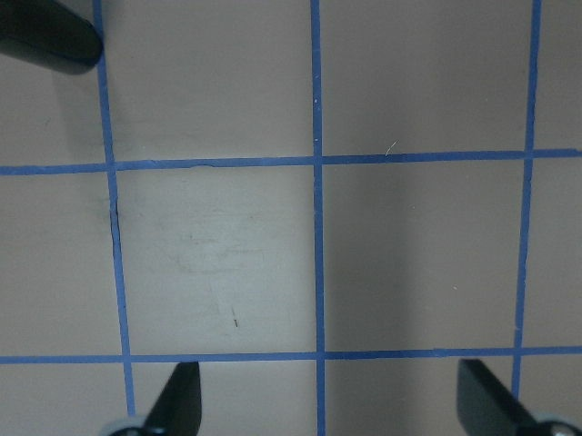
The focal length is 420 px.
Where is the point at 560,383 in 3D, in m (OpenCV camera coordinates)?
(0.330, 0.207, 0.519)

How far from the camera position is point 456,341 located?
1.684 ft

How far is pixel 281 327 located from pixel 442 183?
257 millimetres

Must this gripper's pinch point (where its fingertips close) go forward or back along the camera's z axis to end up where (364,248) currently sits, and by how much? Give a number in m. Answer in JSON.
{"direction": "forward", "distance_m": 0.338}

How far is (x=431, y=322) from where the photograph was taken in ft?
1.675

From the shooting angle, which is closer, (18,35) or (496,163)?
(18,35)

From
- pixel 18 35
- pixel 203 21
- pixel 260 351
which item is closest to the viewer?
pixel 18 35

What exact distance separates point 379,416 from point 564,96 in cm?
43.8

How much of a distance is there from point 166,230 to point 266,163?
0.471 ft

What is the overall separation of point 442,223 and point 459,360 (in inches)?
6.79

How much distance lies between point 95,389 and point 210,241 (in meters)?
0.245

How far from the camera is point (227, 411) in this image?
532 millimetres

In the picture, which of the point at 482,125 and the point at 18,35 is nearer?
the point at 18,35

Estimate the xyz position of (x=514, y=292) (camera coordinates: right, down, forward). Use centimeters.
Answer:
(26.3, 9.1, 50.3)

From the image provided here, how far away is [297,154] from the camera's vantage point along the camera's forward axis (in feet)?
1.589

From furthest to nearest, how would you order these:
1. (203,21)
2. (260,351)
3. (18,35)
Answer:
(260,351) → (203,21) → (18,35)

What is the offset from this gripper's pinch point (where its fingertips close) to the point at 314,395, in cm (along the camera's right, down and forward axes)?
(1.2, 16.5, 36.6)

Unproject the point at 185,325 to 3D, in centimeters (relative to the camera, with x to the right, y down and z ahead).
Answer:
(-13.4, 13.3, 51.6)

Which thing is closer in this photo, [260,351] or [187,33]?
[187,33]

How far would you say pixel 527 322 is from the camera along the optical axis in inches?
20.02

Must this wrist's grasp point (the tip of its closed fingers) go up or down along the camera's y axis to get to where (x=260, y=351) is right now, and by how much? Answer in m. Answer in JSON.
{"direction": "down", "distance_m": 0.108}

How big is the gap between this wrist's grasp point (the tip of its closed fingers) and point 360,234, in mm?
344

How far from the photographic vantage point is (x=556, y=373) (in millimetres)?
517

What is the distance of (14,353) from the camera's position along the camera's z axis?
52.5 cm

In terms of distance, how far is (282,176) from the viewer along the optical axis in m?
0.488

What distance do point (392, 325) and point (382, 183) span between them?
17.3cm

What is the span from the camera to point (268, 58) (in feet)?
1.540
